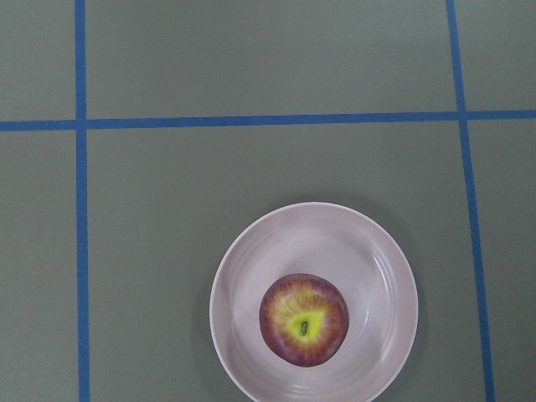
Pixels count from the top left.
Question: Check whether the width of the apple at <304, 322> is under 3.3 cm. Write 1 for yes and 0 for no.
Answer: 0

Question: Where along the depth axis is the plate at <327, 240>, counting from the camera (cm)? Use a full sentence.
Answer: Looking through the camera, the plate at <327, 240> is about 39.9 cm away.

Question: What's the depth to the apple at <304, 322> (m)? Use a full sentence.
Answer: The z-distance from the camera to the apple at <304, 322> is 0.324 m.

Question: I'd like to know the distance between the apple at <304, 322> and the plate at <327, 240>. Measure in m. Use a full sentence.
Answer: The direct distance between the apple at <304, 322> and the plate at <327, 240> works out to 0.101 m.

